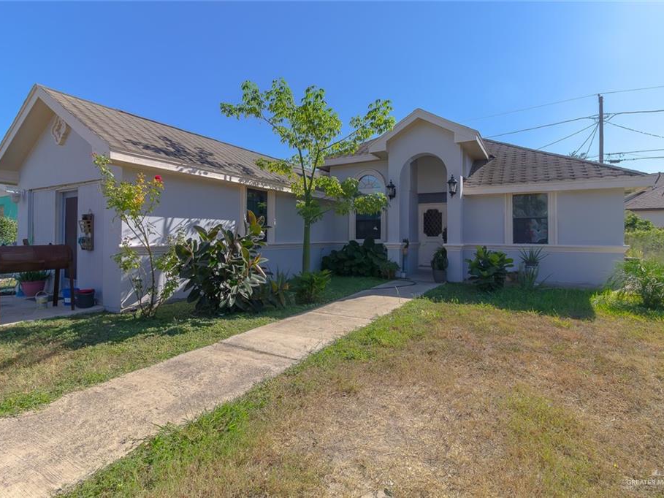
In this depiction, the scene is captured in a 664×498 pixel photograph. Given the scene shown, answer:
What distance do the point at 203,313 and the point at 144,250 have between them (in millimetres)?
1853

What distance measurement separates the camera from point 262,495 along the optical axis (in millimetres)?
1975

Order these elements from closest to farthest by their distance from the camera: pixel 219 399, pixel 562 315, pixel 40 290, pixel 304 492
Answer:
pixel 304 492 → pixel 219 399 → pixel 562 315 → pixel 40 290

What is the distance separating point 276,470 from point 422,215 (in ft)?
36.8

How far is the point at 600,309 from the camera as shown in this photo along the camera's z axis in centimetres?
671

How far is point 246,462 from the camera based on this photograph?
223 cm

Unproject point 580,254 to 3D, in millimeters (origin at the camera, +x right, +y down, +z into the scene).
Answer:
(6581, 146, 9244)

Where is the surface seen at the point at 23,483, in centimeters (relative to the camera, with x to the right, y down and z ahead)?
(-189, 144, 199)

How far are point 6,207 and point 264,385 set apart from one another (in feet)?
62.3

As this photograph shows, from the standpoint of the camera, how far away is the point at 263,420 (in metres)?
2.73

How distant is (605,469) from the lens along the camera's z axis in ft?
7.50

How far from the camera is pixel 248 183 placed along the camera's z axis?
27.6ft

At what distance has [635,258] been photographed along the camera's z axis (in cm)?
744

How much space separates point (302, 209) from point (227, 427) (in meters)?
5.83

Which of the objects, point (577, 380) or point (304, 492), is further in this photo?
point (577, 380)

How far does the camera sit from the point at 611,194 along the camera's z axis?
29.1 ft

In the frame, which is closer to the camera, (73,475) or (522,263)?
(73,475)

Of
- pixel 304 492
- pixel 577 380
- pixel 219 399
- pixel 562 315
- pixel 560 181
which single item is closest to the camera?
pixel 304 492

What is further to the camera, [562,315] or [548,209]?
[548,209]

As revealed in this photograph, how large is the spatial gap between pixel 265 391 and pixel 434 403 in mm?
1582

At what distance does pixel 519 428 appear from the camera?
272cm

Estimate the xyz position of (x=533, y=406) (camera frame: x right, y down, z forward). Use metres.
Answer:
(1.78, 1.40, 3.07)

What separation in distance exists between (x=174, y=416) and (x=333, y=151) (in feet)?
22.8
